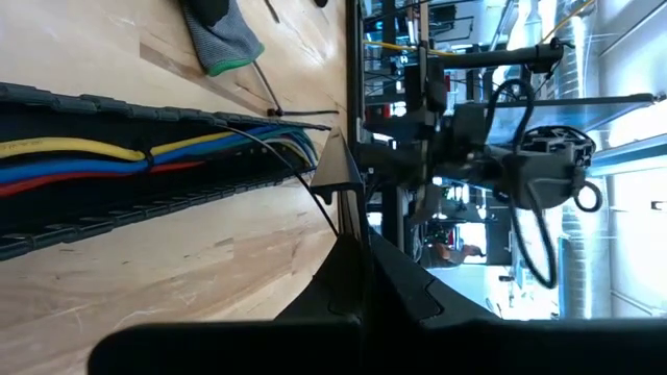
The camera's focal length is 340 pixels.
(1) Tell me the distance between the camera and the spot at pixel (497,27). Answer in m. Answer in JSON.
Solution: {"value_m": 4.21}
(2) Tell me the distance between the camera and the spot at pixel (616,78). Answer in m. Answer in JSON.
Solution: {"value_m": 3.48}
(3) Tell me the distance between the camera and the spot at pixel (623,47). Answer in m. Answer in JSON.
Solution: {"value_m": 3.42}
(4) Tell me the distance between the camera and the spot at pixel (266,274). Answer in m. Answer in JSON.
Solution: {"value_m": 0.35}
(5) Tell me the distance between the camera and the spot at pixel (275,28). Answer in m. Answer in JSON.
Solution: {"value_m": 0.37}
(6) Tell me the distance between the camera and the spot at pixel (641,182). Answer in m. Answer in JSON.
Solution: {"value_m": 3.25}
